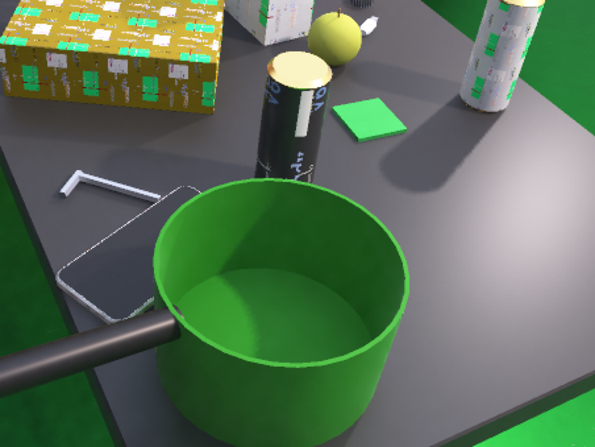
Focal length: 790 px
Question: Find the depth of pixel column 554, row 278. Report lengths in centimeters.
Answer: 68.8

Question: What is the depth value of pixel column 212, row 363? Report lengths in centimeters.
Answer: 48.2

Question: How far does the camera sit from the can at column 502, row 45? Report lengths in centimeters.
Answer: 80.2

